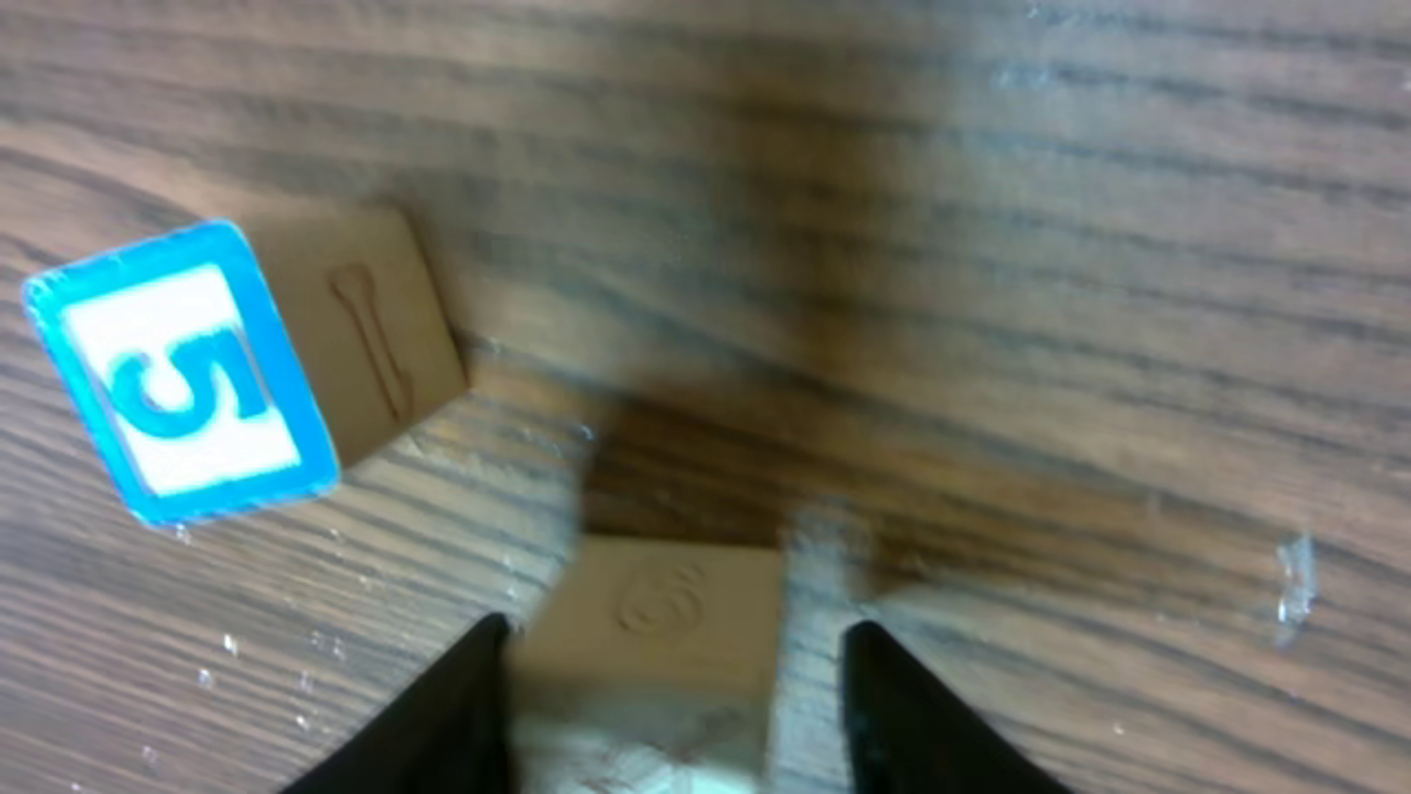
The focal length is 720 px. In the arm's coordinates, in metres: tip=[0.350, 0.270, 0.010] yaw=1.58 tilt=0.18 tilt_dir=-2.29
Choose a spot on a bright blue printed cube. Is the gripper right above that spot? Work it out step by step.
Bright blue printed cube: at (159, 323)
Spot straight below the gripper: (697, 656)
Gap right in the image ≈ -0.058 m
Gap up in the image ≈ 0.047 m
Image right, in the arm's axes = (cos(yaw), sin(yaw)) = (cos(1.58), sin(1.58)) = (-0.009, 1.000)
Image up, in the arm's axes = (-sin(yaw), cos(yaw)) = (-1.000, -0.009)
Move = gap right × image right + gap up × image up = -0.058 × (-0.009, 1.000) + 0.047 × (-1.000, -0.009) = (-0.046, -0.058) m
Goal = tip + move = (0.350, 0.270) + (-0.046, -0.058) = (0.304, 0.212) m
Length of the move = √((-0.046)² + (-0.058)²) = 0.074 m
Lined up (within 0.02 m)? 0.074 ≥ 0.02, so no
